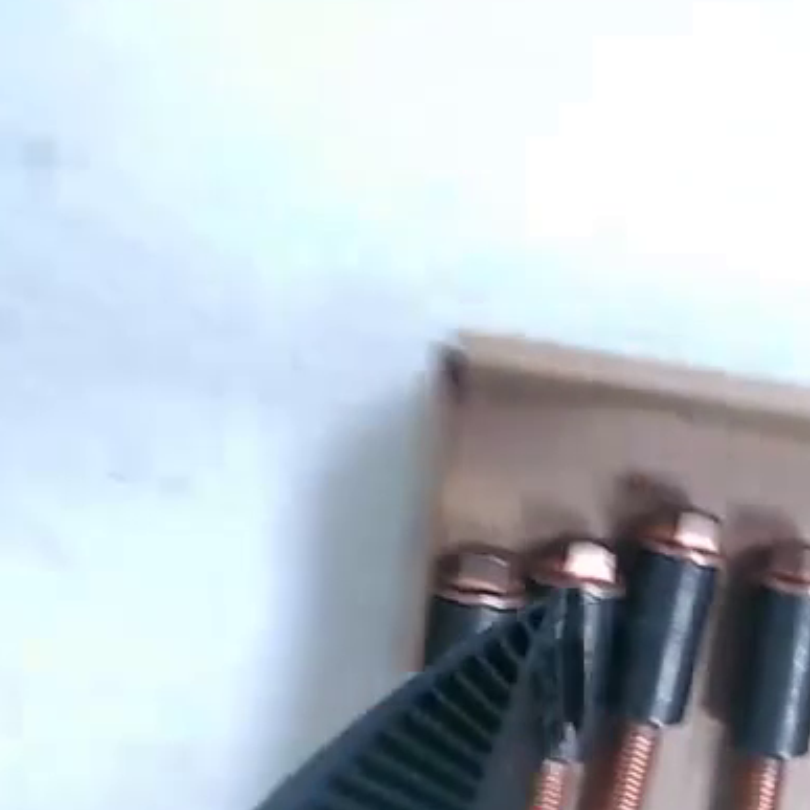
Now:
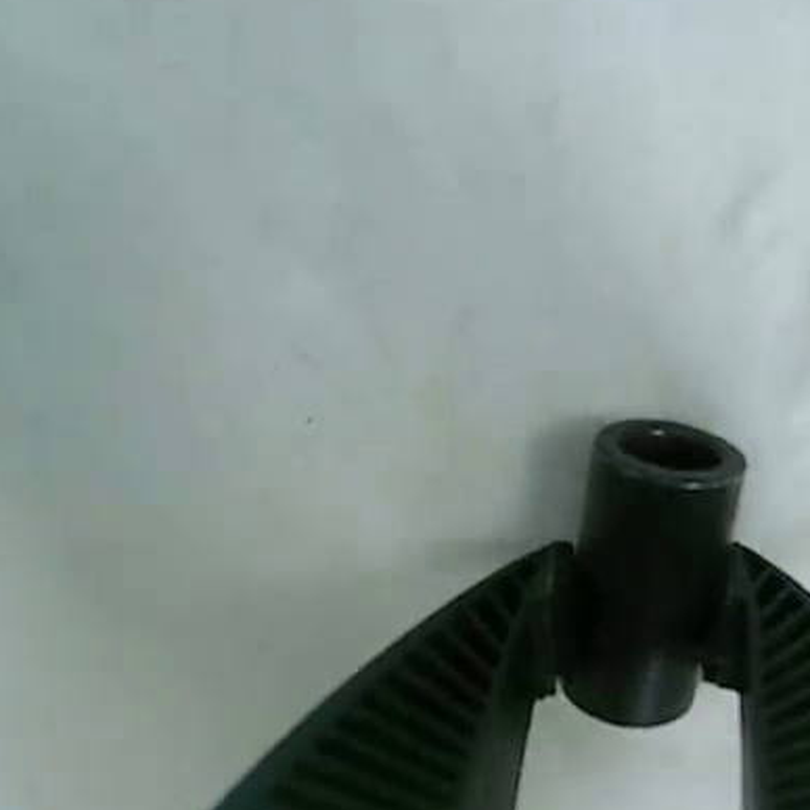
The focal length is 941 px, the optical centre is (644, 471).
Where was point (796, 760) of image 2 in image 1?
on the gripper
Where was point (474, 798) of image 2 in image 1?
on the gripper
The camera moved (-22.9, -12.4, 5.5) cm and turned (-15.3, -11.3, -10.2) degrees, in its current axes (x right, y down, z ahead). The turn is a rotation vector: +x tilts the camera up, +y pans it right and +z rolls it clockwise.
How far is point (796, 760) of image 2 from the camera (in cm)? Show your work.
Same point in image 1: it moves with the camera, so can't triangulate
Depth by eye: about 9.4 cm
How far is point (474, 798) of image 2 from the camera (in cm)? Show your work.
Same point in image 1: it moves with the camera, so can't triangulate
Depth by eye: about 9.6 cm
